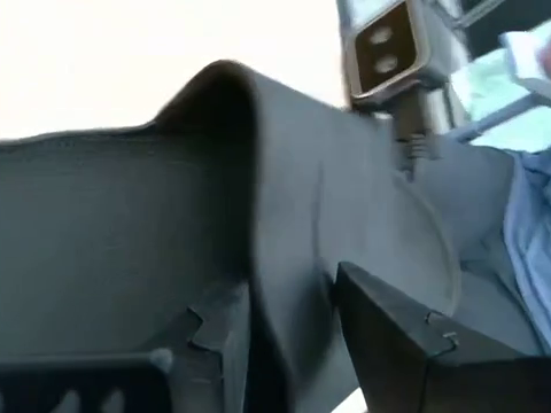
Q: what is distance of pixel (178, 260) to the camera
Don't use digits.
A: Twelve centimetres
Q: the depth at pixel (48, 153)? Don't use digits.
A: Eleven centimetres
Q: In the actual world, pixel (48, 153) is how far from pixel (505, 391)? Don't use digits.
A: Twelve centimetres
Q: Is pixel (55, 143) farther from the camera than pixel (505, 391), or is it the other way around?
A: Pixel (55, 143)
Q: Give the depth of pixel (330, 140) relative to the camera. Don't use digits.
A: Thirteen centimetres
